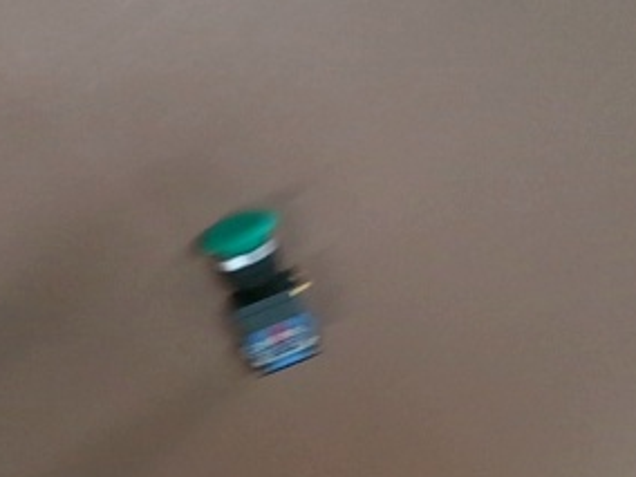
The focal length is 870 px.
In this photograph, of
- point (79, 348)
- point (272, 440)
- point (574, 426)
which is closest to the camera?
point (79, 348)

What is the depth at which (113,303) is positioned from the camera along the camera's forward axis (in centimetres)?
44.5

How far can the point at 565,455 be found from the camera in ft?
1.702

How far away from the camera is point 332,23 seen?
17.16 inches

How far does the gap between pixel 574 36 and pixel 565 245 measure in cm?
10.7

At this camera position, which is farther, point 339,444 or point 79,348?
point 339,444

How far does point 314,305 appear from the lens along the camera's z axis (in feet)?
1.531

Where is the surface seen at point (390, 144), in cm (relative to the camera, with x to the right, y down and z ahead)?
(3.5, -4.7, 45.5)

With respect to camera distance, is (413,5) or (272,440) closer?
(413,5)

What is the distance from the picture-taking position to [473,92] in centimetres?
45.8

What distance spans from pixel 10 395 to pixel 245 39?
0.726 feet

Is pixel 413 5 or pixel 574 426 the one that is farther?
pixel 574 426

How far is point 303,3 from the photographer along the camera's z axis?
1.414 feet

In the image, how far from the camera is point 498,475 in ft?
1.685

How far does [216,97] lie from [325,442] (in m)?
0.200

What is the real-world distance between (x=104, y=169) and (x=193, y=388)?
128mm

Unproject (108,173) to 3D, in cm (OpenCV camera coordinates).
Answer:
(-10.5, -3.2, 43.0)

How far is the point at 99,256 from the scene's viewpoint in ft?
1.435

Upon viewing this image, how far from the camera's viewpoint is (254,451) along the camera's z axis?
0.479 m

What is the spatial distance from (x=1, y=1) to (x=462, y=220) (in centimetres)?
25.6

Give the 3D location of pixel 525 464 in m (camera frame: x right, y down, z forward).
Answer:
(0.120, 0.133, 0.515)

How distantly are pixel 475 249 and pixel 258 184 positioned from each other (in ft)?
0.403

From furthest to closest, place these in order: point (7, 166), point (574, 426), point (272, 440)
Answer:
point (574, 426)
point (272, 440)
point (7, 166)
